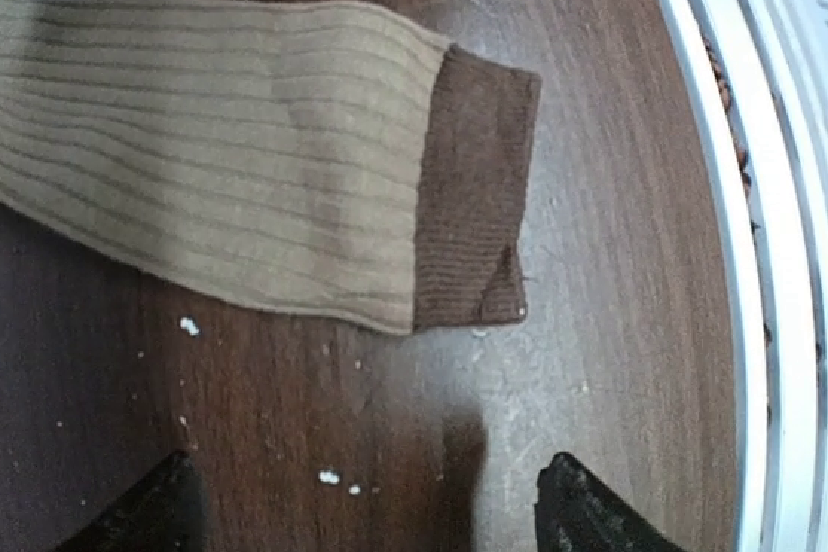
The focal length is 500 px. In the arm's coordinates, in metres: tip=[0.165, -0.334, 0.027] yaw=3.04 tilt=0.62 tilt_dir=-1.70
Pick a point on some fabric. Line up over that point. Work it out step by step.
Fabric: pixel (295, 158)
Going straight down, the gripper lands at: (368, 459)
Offset right in the image ~ -0.017 m
Offset up in the image ~ 0.073 m
Image right, in the arm's axes = (cos(yaw), sin(yaw)) = (cos(3.04), sin(3.04)) = (-0.995, 0.101)
Image up, in the arm's axes = (-sin(yaw), cos(yaw)) = (-0.101, -0.995)
Move = offset right * image right + offset up * image up = -0.017 * (-0.995, 0.101) + 0.073 * (-0.101, -0.995) = (0.010, -0.074) m
Goal = tip + move = (0.165, -0.334) + (0.010, -0.074) = (0.175, -0.408) m
Length of the move = sqrt(0.010**2 + (-0.074)**2) = 0.075 m
Lined up already (within 0.02 m)? 0.075 >= 0.02, so no
